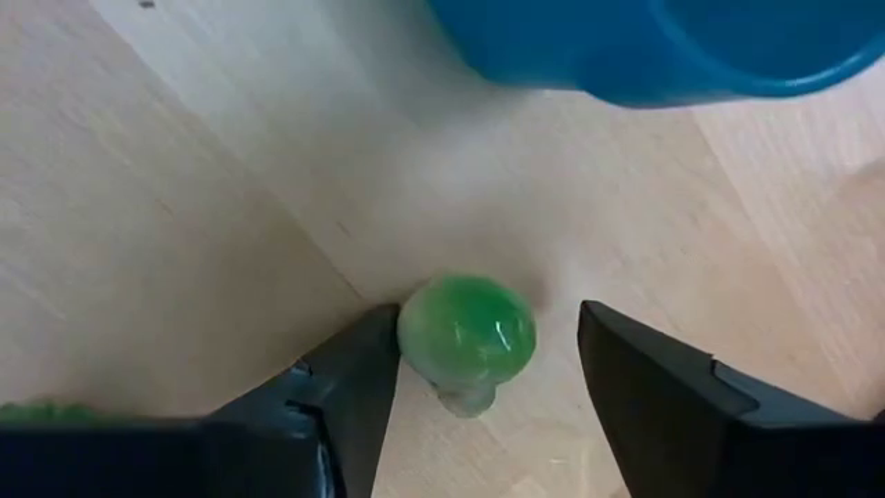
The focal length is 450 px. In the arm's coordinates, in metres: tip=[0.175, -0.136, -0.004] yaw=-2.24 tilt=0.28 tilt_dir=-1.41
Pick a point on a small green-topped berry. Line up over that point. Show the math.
Small green-topped berry: pixel (466, 332)
Spot straight below the gripper: (486, 327)
Offset right in the picture ≈ -0.008 m
Offset up in the picture ≈ 0.004 m
Picture right, in the arm's axes = (cos(yaw), sin(yaw)) = (cos(-2.24), sin(-2.24)) = (-0.620, -0.784)
Picture up, in the arm's axes = (-sin(yaw), cos(yaw)) = (0.784, -0.620)
Move = offset right × picture right + offset up × picture up = -0.008 × (-0.620, -0.784) + 0.004 × (0.784, -0.620) = (0.008, 0.004) m
Target = tip + move = (0.175, -0.136) + (0.008, 0.004) = (0.183, -0.132) m
Distance to move = √(0.008² + 0.004²) = 0.009 m
Lined up already (within 0.02 m)? 0.009 < 0.02, so yes
